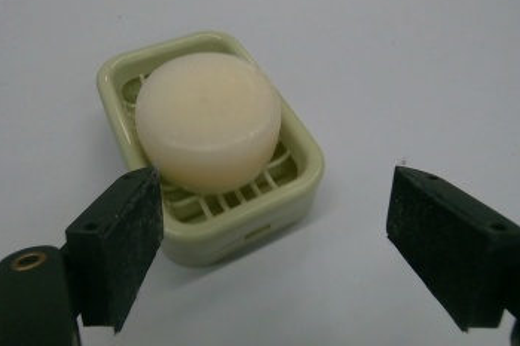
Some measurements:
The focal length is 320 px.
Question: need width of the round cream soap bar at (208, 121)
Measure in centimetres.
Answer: 6.6 centimetres

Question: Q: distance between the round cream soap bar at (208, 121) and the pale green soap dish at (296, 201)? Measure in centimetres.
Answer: 5.2 centimetres

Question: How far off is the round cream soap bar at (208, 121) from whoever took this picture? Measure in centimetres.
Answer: 13.8 centimetres

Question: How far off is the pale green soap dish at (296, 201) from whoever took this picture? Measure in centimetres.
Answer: 14.5 centimetres

